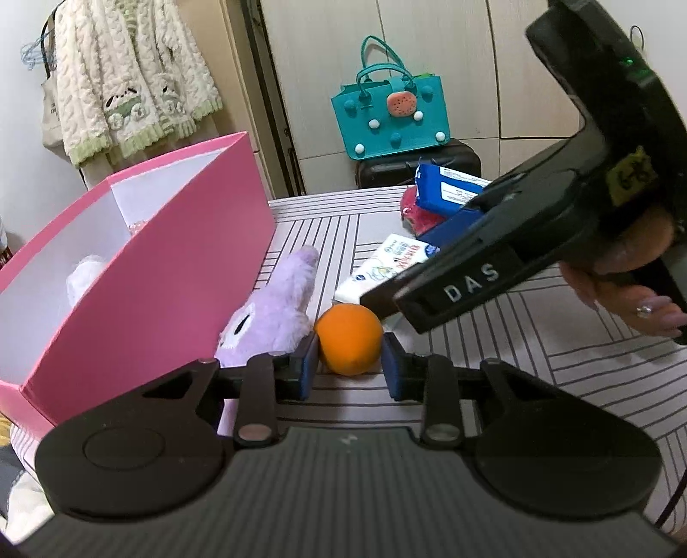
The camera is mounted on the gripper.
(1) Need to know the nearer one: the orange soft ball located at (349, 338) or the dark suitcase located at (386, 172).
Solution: It looks like the orange soft ball is nearer.
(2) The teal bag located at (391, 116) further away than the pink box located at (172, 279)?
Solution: yes
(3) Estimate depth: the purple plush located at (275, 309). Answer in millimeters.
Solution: Estimated at 150 millimeters.
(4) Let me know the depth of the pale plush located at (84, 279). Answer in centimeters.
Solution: About 20.1 centimeters from the camera.
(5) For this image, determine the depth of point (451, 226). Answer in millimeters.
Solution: Roughly 217 millimeters.
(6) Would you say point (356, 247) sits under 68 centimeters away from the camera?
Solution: yes
